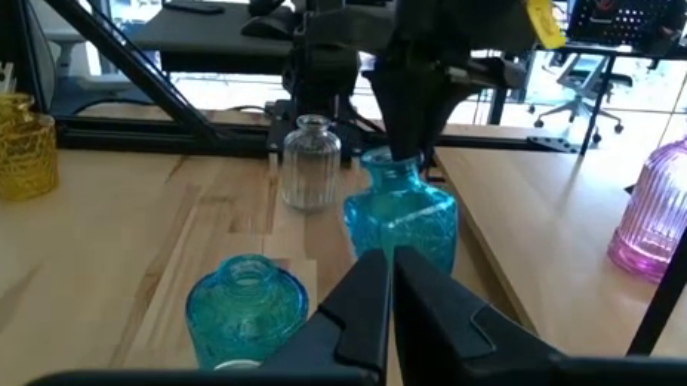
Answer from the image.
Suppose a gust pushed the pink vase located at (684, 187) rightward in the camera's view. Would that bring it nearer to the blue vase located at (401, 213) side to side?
no

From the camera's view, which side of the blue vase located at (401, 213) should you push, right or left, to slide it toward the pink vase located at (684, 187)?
left

